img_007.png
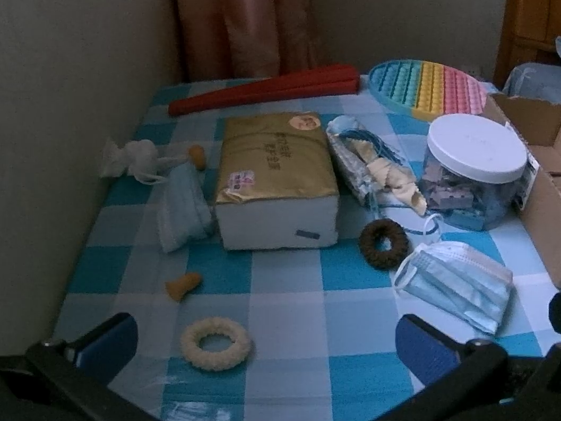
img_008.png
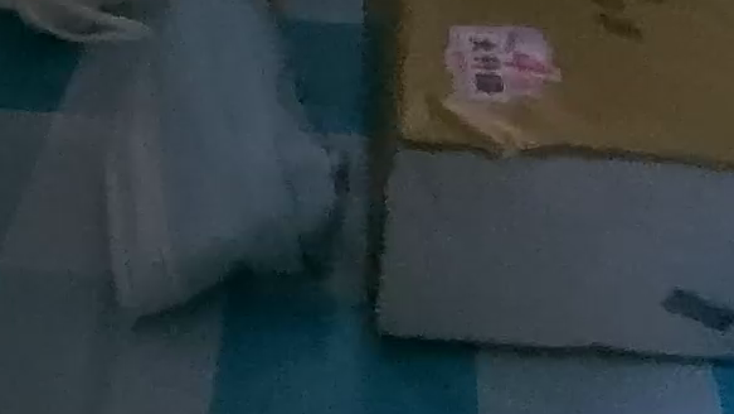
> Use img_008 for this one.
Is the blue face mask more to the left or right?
Left.
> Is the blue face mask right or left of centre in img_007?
Right.
